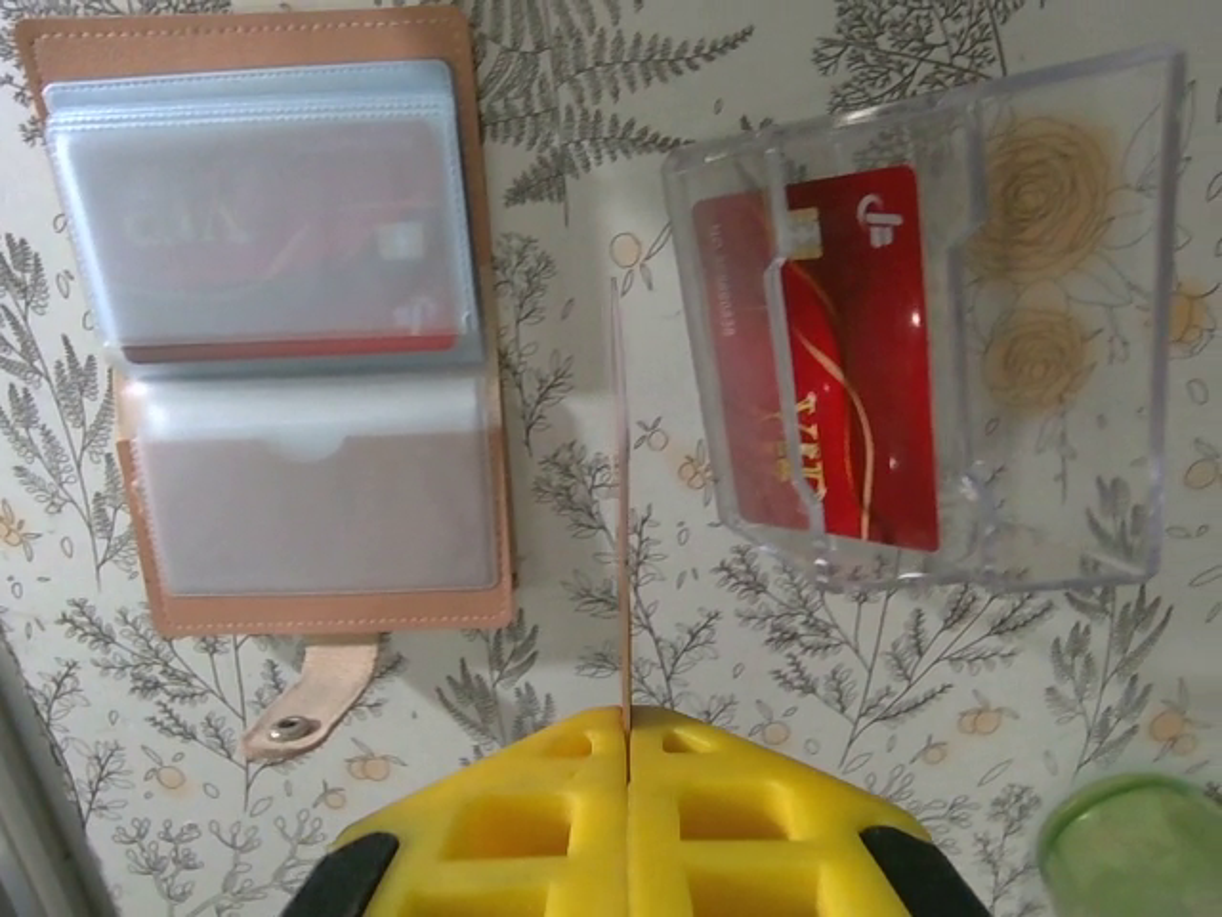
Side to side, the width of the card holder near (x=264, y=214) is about 0.07m.
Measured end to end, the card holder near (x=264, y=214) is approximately 0.10m.
